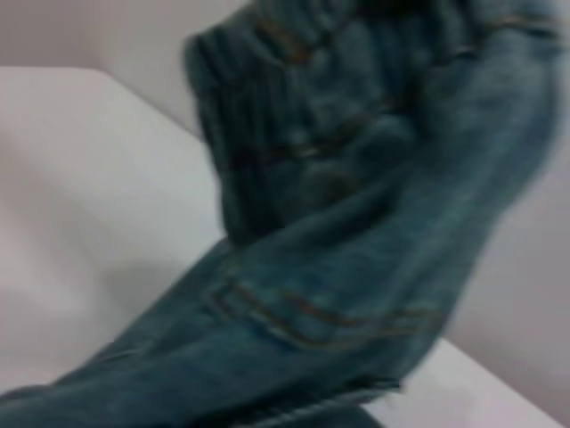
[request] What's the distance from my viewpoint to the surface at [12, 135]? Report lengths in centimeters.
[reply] The camera is 48.8 cm from the surface at [12, 135].
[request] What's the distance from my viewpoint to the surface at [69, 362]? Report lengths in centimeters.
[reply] The camera is 28.6 cm from the surface at [69, 362].
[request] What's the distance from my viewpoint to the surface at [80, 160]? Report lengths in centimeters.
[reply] The camera is 48.4 cm from the surface at [80, 160].
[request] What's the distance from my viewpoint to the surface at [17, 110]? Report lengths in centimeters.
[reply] The camera is 53.8 cm from the surface at [17, 110].
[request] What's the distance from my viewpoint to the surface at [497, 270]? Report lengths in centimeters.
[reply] The camera is 38.4 cm from the surface at [497, 270].
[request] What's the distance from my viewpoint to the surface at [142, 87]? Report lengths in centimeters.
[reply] The camera is 64.6 cm from the surface at [142, 87].
